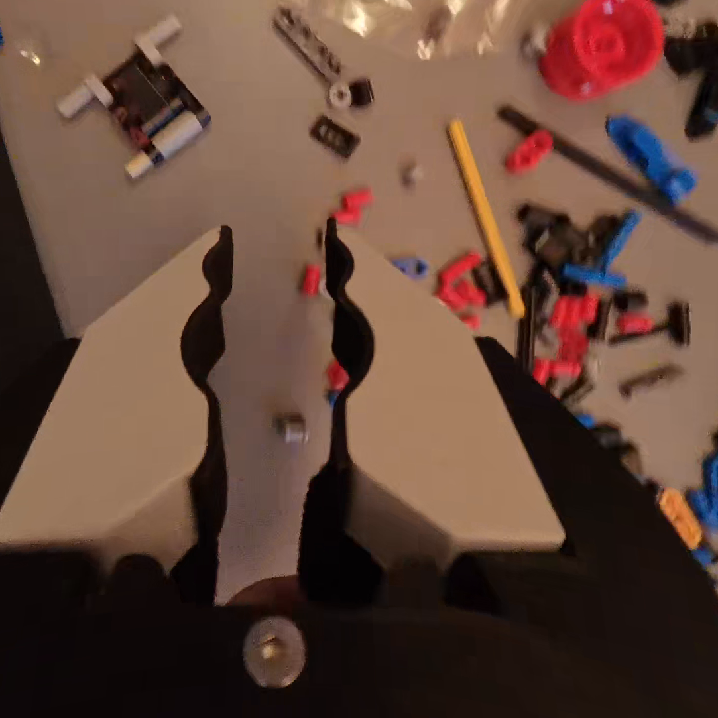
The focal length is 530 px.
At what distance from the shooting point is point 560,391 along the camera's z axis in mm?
211

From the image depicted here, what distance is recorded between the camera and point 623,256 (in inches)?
8.22

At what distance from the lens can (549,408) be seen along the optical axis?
3.45 inches

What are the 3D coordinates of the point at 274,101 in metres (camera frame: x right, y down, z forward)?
(-0.029, -0.088, 0.168)

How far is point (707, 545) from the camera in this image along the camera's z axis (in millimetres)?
234

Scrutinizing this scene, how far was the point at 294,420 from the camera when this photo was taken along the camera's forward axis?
18.5 centimetres

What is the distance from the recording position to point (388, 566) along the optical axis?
0.080m

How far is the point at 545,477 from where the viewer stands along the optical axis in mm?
78

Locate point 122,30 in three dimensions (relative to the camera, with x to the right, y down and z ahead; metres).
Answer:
(-0.077, -0.108, 0.152)

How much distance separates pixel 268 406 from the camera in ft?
0.611

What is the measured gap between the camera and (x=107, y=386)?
0.260 ft

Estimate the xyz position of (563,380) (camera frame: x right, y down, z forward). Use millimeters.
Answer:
(72, 5, 211)
